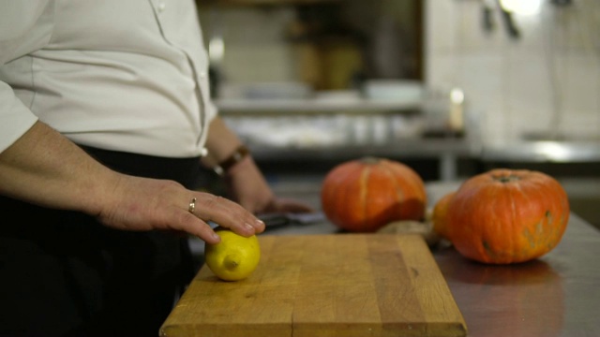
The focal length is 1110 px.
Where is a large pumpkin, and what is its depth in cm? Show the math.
Pixel: (507, 216)
Opposite edges: (445, 226), (568, 206)
Size in the image = sqrt((568 - 445)**2 + (226 - 206)**2) = 125 px
Physical size ~ 16.3 cm
Distance = focal length * physical size / size in the image = 1110 * 16.3 / 125 = 144.7 cm
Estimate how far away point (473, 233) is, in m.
1.461
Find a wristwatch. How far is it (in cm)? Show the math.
Pixel: (232, 160)
Opposite edges: (216, 172), (247, 148)
Size in the image = sqrt((247 - 216)**2 + (172 - 148)**2) = 39 px
Physical size ~ 6.7 cm
Distance = focal length * physical size / size in the image = 1110 * 6.7 / 39 = 190.7 cm
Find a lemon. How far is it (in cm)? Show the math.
Pixel: (232, 256)
Opposite edges: (204, 256), (260, 254)
Size in the image = sqrt((260 - 204)**2 + (256 - 254)**2) = 56 px
Physical size ~ 6.6 cm
Distance = focal length * physical size / size in the image = 1110 * 6.6 / 56 = 130.8 cm
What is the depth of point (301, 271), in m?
1.375
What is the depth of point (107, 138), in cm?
142.7
